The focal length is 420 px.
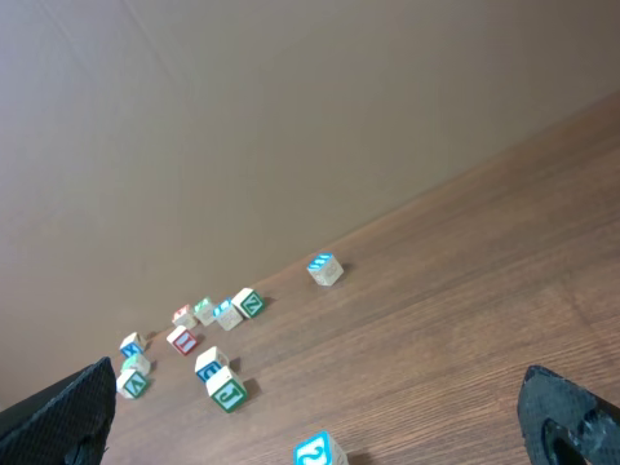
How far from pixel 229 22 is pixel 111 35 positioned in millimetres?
158

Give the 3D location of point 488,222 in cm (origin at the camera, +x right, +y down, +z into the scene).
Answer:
(19.6, -1.1, 45.5)

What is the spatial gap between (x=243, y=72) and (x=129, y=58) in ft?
0.503

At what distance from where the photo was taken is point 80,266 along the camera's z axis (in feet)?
2.360

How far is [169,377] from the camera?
1.939ft

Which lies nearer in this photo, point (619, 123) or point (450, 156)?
point (619, 123)

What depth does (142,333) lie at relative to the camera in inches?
30.54

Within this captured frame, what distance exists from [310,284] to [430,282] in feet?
0.642

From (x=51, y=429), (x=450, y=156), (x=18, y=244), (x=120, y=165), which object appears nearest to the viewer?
(x=51, y=429)

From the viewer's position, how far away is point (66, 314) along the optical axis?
30.33 inches

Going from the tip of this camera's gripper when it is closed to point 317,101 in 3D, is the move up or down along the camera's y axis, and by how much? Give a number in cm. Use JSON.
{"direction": "up", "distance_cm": 21.2}

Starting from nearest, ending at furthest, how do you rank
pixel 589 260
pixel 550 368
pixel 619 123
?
pixel 550 368
pixel 589 260
pixel 619 123

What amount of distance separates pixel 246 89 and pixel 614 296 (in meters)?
0.472

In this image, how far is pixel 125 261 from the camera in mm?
707

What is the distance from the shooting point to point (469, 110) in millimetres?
555

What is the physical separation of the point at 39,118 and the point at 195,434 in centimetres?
49.2

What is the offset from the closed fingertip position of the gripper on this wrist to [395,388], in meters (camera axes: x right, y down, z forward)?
(0.068, 0.092, 0.244)

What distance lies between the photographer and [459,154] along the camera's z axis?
0.582 m

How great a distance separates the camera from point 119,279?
725 millimetres

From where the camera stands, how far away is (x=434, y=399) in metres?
0.308

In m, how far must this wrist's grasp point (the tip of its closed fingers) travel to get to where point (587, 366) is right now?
0.248

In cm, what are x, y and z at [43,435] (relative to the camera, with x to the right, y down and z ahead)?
(-4.5, 3.5, 7.2)

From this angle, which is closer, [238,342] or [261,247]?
[238,342]

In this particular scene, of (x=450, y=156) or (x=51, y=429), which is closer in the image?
(x=51, y=429)

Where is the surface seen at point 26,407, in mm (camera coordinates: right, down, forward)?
(-48, 29, 71)

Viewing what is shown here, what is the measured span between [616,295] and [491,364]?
100 mm

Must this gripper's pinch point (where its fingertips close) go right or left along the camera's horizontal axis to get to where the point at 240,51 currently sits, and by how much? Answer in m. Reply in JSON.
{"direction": "left", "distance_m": 0.091}
